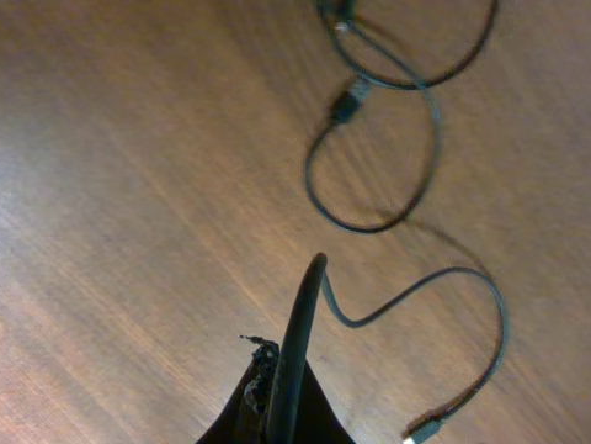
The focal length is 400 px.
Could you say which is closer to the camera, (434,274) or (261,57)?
(261,57)

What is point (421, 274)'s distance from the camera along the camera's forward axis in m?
0.301

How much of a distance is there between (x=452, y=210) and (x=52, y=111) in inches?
11.08

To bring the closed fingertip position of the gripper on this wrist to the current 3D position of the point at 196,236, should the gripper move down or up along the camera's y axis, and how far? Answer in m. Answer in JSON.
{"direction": "up", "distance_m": 0.024}

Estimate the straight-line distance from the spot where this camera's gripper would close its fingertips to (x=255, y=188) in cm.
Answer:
18.9

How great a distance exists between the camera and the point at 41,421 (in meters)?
0.269

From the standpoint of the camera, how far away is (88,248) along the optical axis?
0.261 meters

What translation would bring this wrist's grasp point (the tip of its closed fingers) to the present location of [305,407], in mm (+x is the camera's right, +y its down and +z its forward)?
(5, -4, -30)

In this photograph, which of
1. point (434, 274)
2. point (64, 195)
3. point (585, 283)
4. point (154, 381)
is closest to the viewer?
point (64, 195)

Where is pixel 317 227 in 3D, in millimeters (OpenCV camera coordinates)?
(15, 4, 284)

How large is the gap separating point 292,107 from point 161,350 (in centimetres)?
19.0

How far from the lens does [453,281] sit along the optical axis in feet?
1.005

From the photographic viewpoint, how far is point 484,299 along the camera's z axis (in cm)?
31.2

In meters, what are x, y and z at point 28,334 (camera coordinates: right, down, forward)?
(-0.178, 0.075, 0.261)

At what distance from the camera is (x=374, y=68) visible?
0.277 m

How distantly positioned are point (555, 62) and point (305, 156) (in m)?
0.202

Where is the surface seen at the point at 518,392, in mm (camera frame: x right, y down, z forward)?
(183, 139, 328)

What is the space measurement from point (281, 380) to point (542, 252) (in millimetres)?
312

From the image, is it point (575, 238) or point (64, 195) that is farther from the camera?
point (575, 238)

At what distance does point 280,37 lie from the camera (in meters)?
0.265

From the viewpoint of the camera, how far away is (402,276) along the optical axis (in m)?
0.299

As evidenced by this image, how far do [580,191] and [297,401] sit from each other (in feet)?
1.110

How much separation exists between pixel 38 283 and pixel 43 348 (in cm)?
4.5

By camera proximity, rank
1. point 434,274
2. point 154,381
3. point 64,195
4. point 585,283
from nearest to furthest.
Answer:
point 64,195 → point 154,381 → point 434,274 → point 585,283

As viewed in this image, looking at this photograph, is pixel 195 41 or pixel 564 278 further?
pixel 564 278

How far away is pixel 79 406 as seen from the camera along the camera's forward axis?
0.892 feet

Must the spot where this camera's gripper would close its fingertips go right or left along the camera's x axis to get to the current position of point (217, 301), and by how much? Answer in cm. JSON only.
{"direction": "left", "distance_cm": 5.2}
